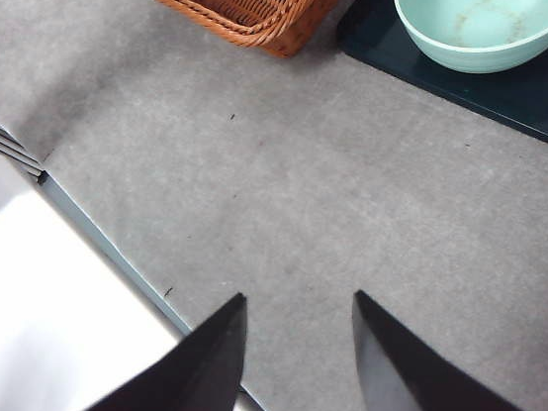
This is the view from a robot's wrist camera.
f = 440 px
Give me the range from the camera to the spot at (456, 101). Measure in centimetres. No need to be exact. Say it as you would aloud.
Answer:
thirty-two centimetres
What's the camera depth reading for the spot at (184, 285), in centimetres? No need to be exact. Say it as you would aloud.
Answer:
thirty-five centimetres
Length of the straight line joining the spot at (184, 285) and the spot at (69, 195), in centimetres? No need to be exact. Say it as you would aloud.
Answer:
seventeen centimetres
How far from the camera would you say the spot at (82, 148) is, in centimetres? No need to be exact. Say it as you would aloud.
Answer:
forty-six centimetres
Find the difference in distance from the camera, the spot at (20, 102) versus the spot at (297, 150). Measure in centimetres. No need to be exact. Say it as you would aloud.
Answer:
seventeen centimetres
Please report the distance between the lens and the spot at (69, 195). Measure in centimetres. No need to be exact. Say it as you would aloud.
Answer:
forty-four centimetres
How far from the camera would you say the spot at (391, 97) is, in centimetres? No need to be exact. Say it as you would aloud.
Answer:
thirty-four centimetres
